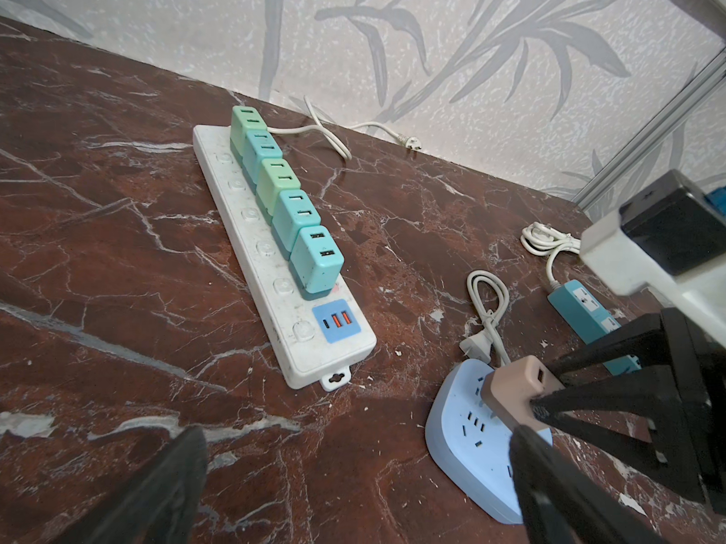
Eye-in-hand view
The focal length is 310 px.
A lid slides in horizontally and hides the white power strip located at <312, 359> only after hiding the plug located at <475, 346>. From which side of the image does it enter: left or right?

Right.

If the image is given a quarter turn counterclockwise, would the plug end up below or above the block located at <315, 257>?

Above.

